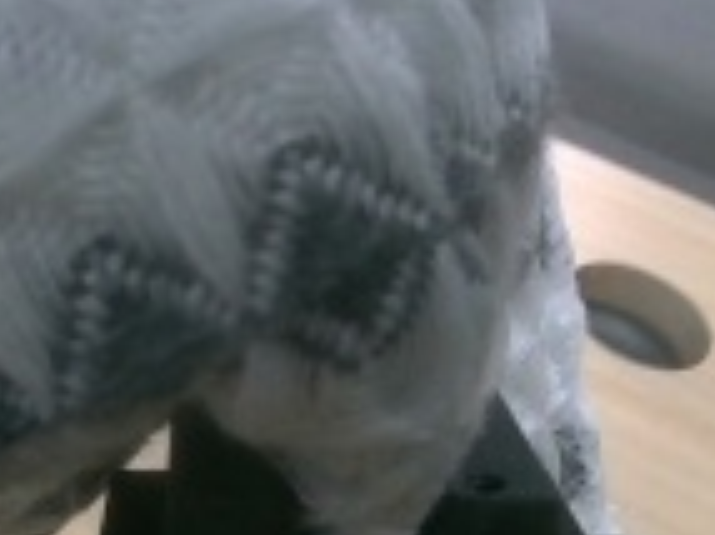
<question>What distance is the spot at column 617, row 427 from the camera at?</question>
<answer>13.0 inches</answer>
<question>camera to the spot at column 602, row 17 distance pls</question>
<answer>84.6 inches</answer>
<question>The spot at column 337, row 507 is how far from the camera?</question>
<answer>3.1 inches</answer>
<question>What distance is the spot at column 487, row 522 from the camera at?</question>
<answer>3.1 inches</answer>
<question>Range to the spot at column 497, row 477?</question>
<answer>3.2 inches</answer>
<question>How far off is the spot at column 442, row 472 from whoever took this picture?</question>
<answer>3.1 inches</answer>
<question>What is the depth value of the spot at column 697, row 517?</question>
<answer>12.2 inches</answer>
